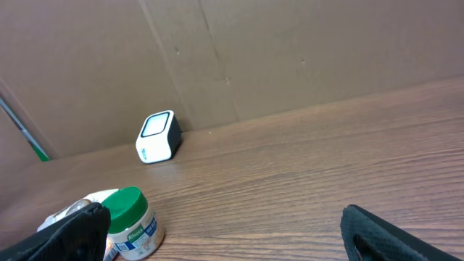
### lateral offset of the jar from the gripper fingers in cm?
12.4 cm to the left

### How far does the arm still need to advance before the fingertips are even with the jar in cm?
15.0 cm

